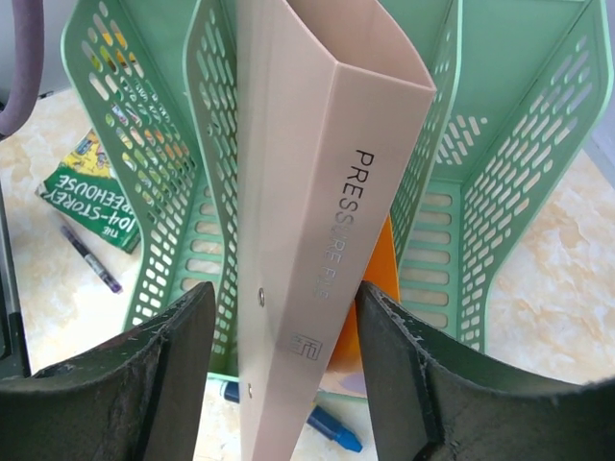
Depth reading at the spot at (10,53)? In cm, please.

57.4

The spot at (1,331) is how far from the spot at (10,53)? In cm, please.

39.4

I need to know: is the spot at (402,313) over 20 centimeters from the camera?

No

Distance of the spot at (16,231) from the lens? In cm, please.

50.7

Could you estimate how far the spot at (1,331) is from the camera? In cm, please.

45.3

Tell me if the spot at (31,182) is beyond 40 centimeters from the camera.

Yes

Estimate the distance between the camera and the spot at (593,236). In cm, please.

47.9

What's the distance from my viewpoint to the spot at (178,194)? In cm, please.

48.3

